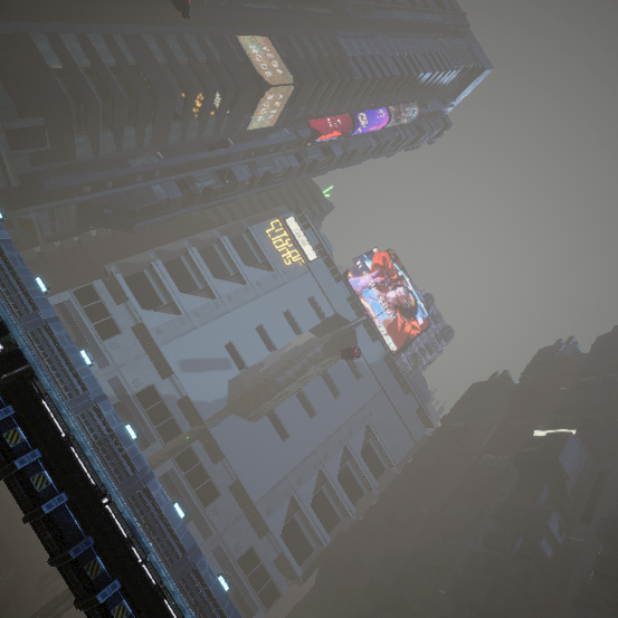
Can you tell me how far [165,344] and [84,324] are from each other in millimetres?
10319

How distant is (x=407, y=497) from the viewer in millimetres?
60456

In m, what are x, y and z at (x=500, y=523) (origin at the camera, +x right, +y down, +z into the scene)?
(24.61, 27.78, 45.22)

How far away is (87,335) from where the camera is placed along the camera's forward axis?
151 ft

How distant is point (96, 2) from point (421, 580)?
3006 inches

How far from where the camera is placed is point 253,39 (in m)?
54.4

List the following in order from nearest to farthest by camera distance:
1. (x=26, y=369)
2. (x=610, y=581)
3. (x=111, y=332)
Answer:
(x=26, y=369) → (x=610, y=581) → (x=111, y=332)

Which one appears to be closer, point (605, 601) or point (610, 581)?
point (605, 601)

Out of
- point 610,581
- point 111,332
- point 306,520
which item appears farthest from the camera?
point 306,520

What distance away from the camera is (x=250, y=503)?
1946 inches

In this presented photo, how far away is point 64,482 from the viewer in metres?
9.42

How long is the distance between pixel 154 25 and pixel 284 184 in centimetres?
3167

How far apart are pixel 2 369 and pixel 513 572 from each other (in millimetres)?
48598

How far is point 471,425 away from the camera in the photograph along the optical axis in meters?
73.6

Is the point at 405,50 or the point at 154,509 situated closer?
the point at 154,509

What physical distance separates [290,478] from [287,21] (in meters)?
69.6

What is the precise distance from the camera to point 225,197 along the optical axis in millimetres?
61806

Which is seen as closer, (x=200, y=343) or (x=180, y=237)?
(x=200, y=343)

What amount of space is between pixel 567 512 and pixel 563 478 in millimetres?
3926

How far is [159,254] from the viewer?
188 ft

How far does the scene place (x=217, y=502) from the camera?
46705 mm

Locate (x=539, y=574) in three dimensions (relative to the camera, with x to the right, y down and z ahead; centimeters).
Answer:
(2499, 2900, 3791)

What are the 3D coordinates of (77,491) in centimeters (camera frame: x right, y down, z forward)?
(-613, 484, 919)
